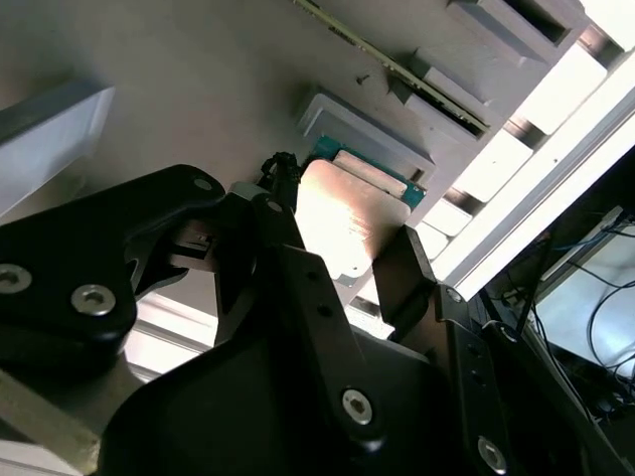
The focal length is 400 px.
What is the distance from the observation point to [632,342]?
130.5 cm

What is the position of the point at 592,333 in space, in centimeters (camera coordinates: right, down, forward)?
(88.5, 30.8, 127.4)

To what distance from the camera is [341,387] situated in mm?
67

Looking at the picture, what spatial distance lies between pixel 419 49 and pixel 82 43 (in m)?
0.125

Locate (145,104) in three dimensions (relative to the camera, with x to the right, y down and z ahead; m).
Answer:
(-0.068, -0.053, 0.157)

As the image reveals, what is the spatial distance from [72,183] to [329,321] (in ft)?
0.499

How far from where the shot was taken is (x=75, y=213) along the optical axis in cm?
8.1

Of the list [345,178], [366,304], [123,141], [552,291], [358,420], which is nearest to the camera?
[358,420]

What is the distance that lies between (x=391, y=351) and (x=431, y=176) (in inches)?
3.69

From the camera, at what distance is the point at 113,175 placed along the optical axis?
17.3 centimetres

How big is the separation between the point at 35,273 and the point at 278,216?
0.197 ft

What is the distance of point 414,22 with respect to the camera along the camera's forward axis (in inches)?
5.63

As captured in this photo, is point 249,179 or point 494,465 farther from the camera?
point 249,179

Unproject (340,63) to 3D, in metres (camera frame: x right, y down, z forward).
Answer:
(0.009, -0.066, 0.150)

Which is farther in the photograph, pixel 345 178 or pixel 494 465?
pixel 345 178

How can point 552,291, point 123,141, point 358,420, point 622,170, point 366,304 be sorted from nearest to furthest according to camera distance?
point 358,420 → point 123,141 → point 366,304 → point 622,170 → point 552,291

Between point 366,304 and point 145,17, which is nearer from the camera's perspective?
point 145,17

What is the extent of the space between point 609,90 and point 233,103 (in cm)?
15.5

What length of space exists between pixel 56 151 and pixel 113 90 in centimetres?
3.5

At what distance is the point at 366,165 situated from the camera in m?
0.140

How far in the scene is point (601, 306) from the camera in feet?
3.947

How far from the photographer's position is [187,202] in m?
0.100

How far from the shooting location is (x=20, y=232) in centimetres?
7.1
